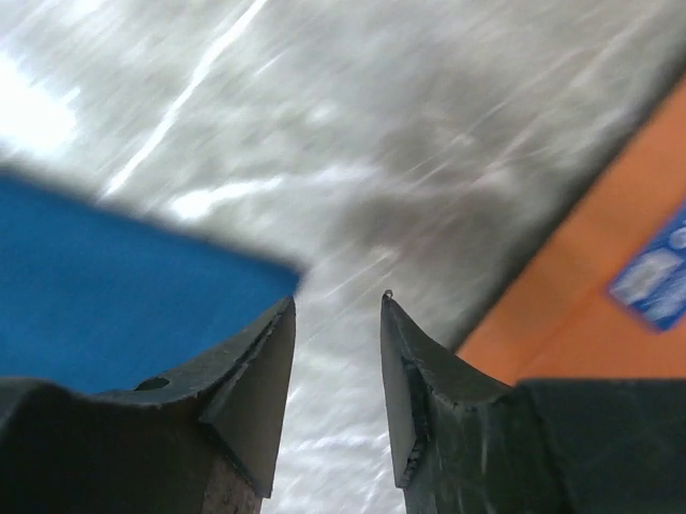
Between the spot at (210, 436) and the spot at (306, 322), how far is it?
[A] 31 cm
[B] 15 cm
[B]
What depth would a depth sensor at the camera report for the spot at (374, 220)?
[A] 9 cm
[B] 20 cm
[B]
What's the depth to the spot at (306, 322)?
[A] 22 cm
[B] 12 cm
[A]
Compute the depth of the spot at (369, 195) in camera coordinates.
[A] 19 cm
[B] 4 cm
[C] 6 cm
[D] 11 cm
[A]
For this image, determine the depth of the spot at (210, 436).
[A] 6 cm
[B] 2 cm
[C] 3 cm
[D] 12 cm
[A]
